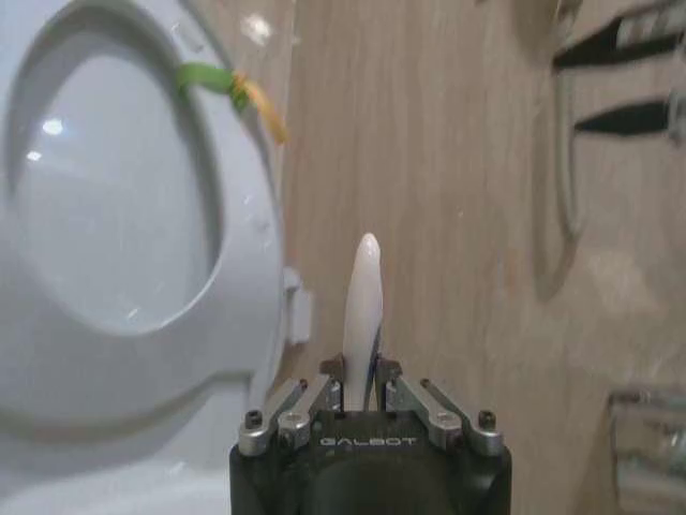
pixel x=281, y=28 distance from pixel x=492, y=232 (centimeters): 76.1
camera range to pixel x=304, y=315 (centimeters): 84.4
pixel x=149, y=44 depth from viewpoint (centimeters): 45.6
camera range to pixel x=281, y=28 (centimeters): 100.5
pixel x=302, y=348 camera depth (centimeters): 85.8
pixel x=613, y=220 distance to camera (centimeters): 50.6
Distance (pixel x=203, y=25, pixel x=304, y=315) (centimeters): 50.2
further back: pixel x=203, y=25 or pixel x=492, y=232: pixel x=492, y=232
